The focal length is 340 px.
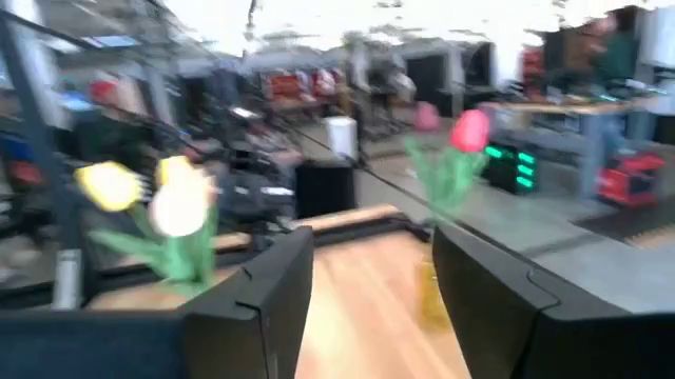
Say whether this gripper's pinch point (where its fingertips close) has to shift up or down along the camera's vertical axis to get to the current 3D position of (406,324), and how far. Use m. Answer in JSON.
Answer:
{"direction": "down", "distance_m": 0.206}

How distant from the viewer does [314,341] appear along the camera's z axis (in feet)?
1.752

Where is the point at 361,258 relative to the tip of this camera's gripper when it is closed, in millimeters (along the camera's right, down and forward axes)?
(45, 142, 653)

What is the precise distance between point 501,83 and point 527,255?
2.502m

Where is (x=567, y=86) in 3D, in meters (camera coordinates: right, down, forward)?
(2.205, -0.952, 3.211)

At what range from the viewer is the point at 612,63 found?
2.951 metres

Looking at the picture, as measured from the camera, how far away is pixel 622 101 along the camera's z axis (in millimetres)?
2842

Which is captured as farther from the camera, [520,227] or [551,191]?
[551,191]

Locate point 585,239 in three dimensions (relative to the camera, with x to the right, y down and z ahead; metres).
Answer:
(1.777, 0.377, 2.401)

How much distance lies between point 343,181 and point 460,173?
2493 millimetres

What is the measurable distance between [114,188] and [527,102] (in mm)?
3888

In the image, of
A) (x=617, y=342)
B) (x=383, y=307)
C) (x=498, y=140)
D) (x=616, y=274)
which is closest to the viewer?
(x=617, y=342)

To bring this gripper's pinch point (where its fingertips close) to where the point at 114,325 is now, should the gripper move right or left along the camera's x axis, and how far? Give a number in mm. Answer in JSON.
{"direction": "left", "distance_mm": 33}

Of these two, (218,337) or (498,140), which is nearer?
(218,337)

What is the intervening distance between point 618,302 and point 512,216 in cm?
122.3

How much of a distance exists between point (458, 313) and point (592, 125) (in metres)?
3.584

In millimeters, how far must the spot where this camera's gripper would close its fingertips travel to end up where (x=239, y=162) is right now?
542

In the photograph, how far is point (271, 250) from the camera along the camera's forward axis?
83 millimetres

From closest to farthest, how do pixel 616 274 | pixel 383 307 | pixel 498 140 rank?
pixel 383 307
pixel 616 274
pixel 498 140

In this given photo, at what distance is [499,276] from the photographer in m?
0.070

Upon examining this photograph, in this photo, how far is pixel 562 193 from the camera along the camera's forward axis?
128.90 inches

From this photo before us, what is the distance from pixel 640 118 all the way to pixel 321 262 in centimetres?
357.0

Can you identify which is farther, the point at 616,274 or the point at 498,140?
the point at 498,140

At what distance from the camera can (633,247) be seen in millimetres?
2229

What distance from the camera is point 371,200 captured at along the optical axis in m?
3.540

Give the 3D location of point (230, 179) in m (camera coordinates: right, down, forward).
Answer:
(-0.180, -0.012, 0.579)

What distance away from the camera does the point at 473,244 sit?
0.087m
